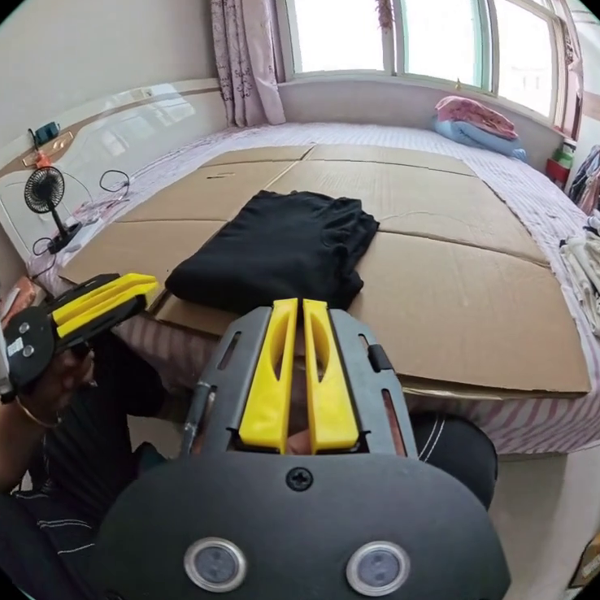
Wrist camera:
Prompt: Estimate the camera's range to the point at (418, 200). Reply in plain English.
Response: The point at (418, 200) sits about 0.493 m away.

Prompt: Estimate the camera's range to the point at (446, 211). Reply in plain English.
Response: The point at (446, 211) sits about 0.450 m away.

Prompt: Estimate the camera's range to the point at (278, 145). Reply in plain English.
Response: The point at (278, 145) sits about 1.034 m away.

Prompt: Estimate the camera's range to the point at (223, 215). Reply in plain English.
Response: The point at (223, 215) sits about 0.527 m away.

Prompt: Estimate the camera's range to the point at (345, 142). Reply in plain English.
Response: The point at (345, 142) sits about 1.061 m away.

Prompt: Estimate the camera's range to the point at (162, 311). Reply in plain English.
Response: The point at (162, 311) sits about 0.340 m away.

